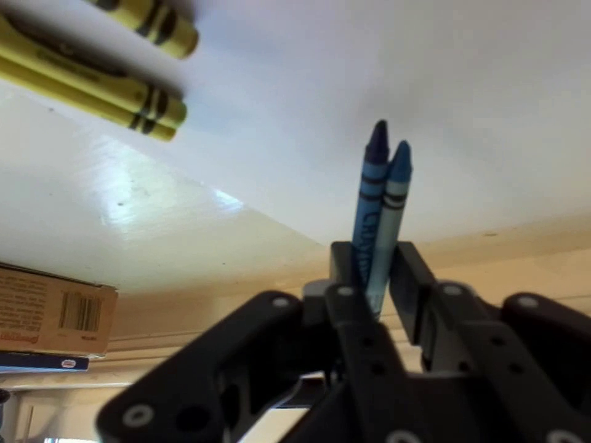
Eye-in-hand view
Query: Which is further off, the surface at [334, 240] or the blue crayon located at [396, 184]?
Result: The surface at [334, 240]
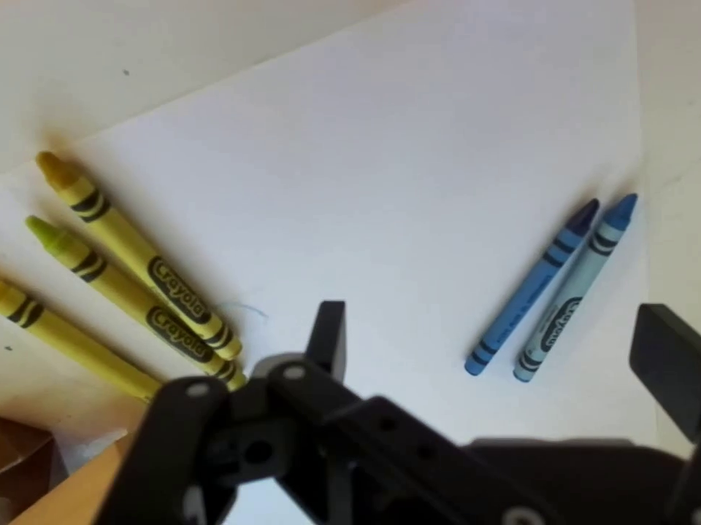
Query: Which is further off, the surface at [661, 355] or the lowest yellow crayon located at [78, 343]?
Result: The lowest yellow crayon located at [78, 343]
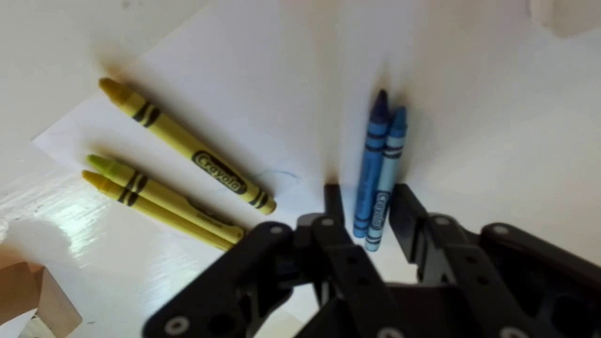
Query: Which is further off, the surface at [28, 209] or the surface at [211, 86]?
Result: The surface at [28, 209]
